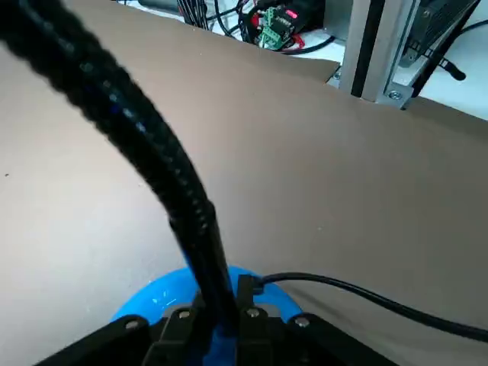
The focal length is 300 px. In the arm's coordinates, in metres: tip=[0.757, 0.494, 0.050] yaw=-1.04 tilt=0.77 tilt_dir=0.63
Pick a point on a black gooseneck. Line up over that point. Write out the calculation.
Black gooseneck: pixel (152, 152)
Where the gripper would land: (237, 308)
Offset right in the image ≈ 0.004 m
Offset up in the image ≈ -0.015 m, after correcting for the viewing angle (in raw pixels, the point is above the landing spot)
Image right, in the arm's axes = (cos(yaw), sin(yaw)) = (cos(-1.04), sin(-1.04)) = (0.506, -0.862)
Image up, in the arm's axes = (-sin(yaw), cos(yaw)) = (0.862, 0.506)
Move = offset right × image right + offset up × image up = 0.004 × (0.506, -0.862) + (-0.015) × (0.862, 0.506) = (-0.011, -0.011) m
Target = tip + move = (0.757, 0.494) + (-0.011, -0.011) = (0.746, 0.483) m
Length of the move = √((-0.011)² + (-0.011)²) = 0.016 m
Lined up before the move (within 0.02 m)? 0.016 < 0.02, so yes
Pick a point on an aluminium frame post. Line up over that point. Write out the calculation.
Aluminium frame post: pixel (373, 46)
Where the gripper would land: (237, 308)
Offset right in the image ≈ 0.116 m
Offset up in the image ≈ 0.179 m
Image right, in the arm's axes = (cos(yaw), sin(yaw)) = (cos(-1.04), sin(-1.04)) = (0.506, -0.862)
Image up, in the arm's axes = (-sin(yaw), cos(yaw)) = (0.862, 0.506)
Move = offset right × image right + offset up × image up = 0.116 × (0.506, -0.862) + 0.179 × (0.862, 0.506) = (0.213, -0.009) m
Target = tip + move = (0.757, 0.494) + (0.213, -0.009) = (0.970, 0.485) m
Length of the move = √(0.213² + (-0.009)²) = 0.213 m
Lined up before the move (within 0.02 m)? 0.213 ≥ 0.02, so no
